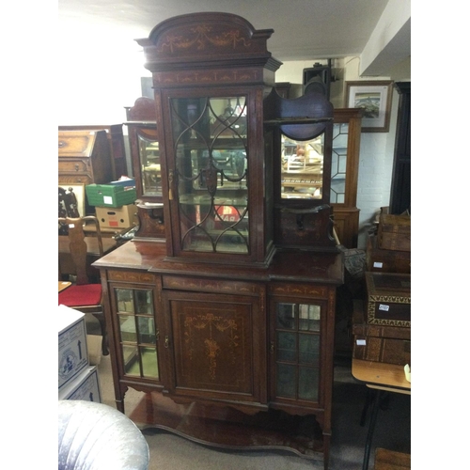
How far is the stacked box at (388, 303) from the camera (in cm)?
188.1
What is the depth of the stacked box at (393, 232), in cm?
207.6
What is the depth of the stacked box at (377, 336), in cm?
188.9
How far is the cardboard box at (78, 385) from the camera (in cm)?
205.5
